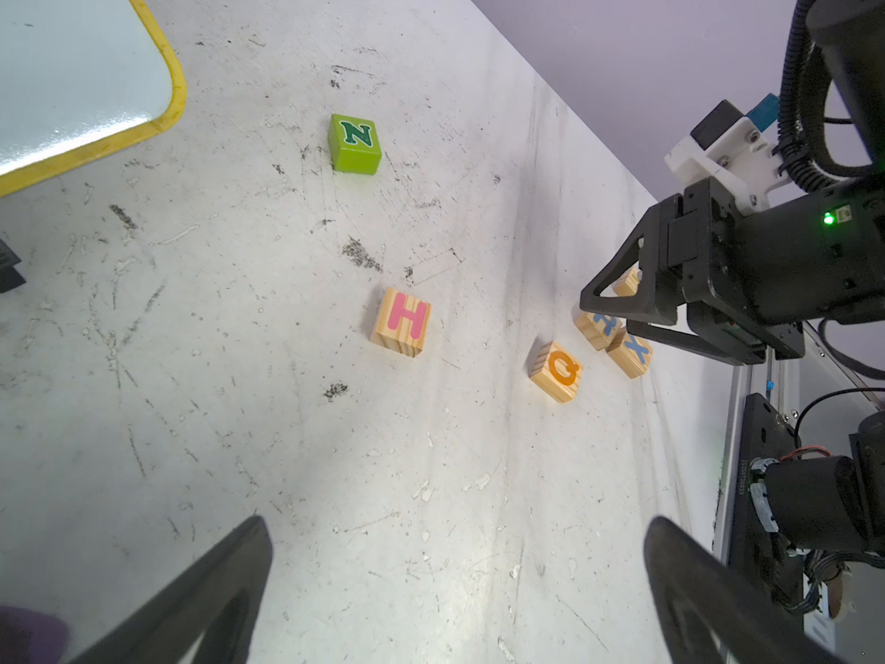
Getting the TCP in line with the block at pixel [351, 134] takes seven centimetres left and eight centimetres up.
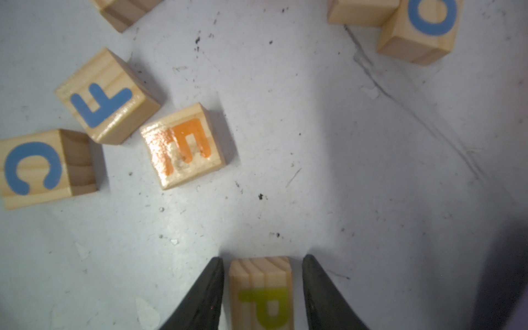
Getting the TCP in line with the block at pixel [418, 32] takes eight centimetres right and ten centimetres up.
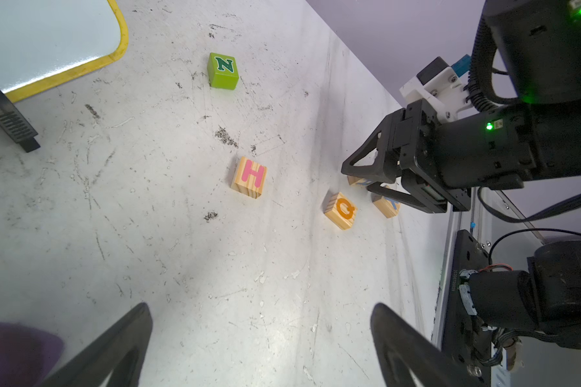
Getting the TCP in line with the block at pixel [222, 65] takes five centimetres left and ten centimetres up.
